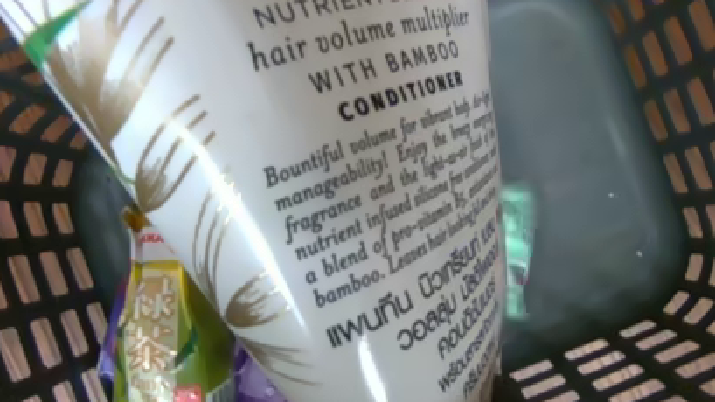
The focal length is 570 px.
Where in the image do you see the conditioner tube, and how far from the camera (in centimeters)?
[378, 208], 7.3 centimeters

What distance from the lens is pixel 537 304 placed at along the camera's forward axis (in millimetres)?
331

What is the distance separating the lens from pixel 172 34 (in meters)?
0.067

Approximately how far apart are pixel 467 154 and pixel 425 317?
2.4cm

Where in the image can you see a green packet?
[168, 366]

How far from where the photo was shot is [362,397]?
0.070 m

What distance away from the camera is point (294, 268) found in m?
0.070

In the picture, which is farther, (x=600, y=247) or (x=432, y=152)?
(x=600, y=247)

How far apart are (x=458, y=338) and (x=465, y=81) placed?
3.6 cm

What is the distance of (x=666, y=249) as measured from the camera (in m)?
0.323

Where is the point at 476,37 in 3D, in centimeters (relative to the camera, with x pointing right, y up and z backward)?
(1.8, 2.4, -8.4)

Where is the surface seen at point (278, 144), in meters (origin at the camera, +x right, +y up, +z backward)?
(-0.009, 0.007, -0.069)

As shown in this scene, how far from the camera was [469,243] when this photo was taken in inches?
3.15

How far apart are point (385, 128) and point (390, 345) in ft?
0.091

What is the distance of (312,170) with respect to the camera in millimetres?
70

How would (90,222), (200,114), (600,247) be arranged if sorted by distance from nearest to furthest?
(200,114)
(600,247)
(90,222)

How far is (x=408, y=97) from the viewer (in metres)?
0.075

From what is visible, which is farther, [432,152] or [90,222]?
[90,222]

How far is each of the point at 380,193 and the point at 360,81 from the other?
0.047ft
